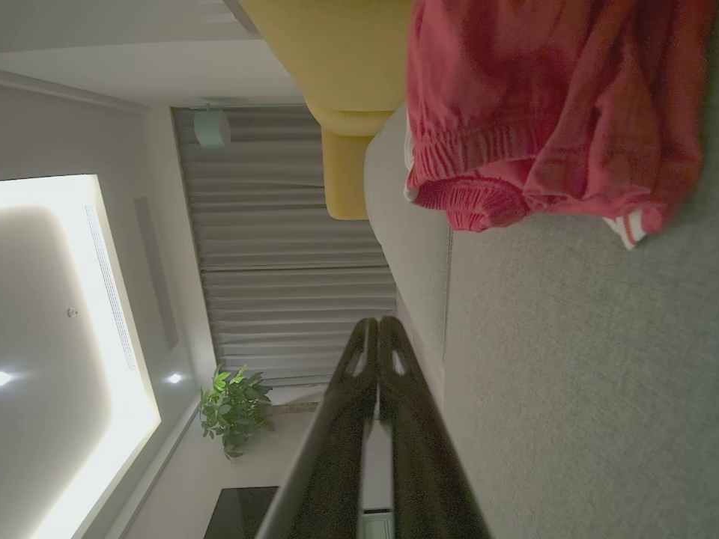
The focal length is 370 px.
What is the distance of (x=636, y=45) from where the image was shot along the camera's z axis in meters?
0.114

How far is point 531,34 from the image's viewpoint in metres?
0.119

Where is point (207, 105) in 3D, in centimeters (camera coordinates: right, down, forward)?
(-133.4, -143.8, 339.6)

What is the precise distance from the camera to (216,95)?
116.06 inches

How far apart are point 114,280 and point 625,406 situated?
3.387m

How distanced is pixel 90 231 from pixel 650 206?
3.262 meters

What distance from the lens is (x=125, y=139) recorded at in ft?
10.596

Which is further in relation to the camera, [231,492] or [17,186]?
[231,492]

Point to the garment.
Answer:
(554, 112)

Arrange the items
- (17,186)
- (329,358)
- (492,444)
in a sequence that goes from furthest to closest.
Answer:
(329,358) → (17,186) → (492,444)

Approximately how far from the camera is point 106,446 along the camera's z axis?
2.714m

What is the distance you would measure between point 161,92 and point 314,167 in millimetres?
1341

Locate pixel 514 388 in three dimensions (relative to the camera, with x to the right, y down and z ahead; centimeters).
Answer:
(10.2, 7.8, 23.3)

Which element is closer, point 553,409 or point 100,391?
point 553,409

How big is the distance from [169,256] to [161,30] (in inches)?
99.71

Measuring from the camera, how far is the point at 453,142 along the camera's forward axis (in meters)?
0.139

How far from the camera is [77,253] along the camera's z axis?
8.409ft

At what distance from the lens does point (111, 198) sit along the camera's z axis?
3.018 m
